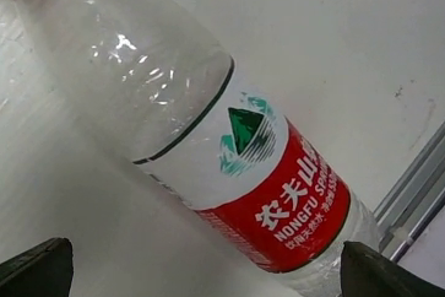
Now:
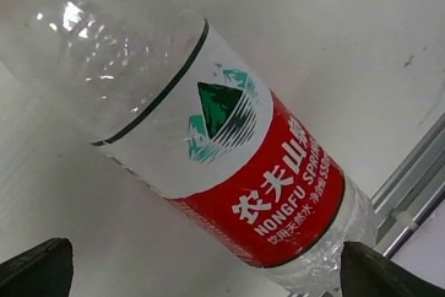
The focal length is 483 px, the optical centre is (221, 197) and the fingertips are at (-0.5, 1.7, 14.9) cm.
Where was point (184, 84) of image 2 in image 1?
[217, 109]
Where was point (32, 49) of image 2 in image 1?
[92, 83]
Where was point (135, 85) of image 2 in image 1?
[177, 110]
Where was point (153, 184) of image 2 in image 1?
[186, 197]
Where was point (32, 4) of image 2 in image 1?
[94, 46]
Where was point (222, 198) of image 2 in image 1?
[247, 207]
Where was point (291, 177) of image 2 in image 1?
[305, 188]
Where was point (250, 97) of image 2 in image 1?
[270, 120]
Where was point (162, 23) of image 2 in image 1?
[199, 59]
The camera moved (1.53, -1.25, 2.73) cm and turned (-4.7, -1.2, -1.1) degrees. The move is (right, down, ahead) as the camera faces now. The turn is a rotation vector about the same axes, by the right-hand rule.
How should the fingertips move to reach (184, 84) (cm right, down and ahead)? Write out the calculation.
In image 1: (217, 109)
Lens distortion: small
Without the rotation = (217, 109) rotated by (4.7, 1.2, 1.1) degrees = (229, 67)
Shift in x = 229 - 184 = 45 px
Pixels from centre = 229 - 221 = 8 px
Depth = (focal length × move right - pixels from centre × move ahead) / shift = (483 × 1.53 - 8 × 2.73) / 45 = (738.99 - 21.84) / 45 = 717.15 / 45 = 15.9 cm
Right of the camera = (x - centre x) × depth / focal length = (184 - 221) × 15.9 / 483 = -1.2 cm
Down from the camera = (y - centre y) × depth / focal length = (84 - 197) × 15.9 / 483 = -3.7 cm
Offset = (right, down, depth) - fingertips = (-1.2, -3.7, 15.9) - (-0.5, 1.7, 14.9) = (-0.7, -5.4, 1.0) cm
Between the fingers? no
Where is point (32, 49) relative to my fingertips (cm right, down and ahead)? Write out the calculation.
In image 1: (92, 83)
Lens distortion: small
Without the rotation = (92, 83) rotated by (4.7, 1.2, 1.1) degrees = (103, 39)
Shift in x = 103 - 32 = 71 px
Pixels from centre = 103 - 221 = -118 px
Depth = (focal length × move right - pixels from centre × move ahead) / shift = (483 × 1.53 - (-118) × 2.73) / 71 = (738.99 - (-322.14)) / 71 = 1061.13 / 71 = 14.9 cm
Right of the camera = (x - centre x) × depth / focal length = (32 - 221) × 14.9 / 483 = -5.8 cm
Down from the camera = (y - centre y) × depth / focal length = (49 - 197) × 14.9 / 483 = -4.6 cm
Offset = (right, down, depth) - fingertips = (-5.8, -4.6, 14.9) - (-0.5, 1.7, 14.9) = (-5.3, -6.3, 0.0) cm
Between the fingers? no
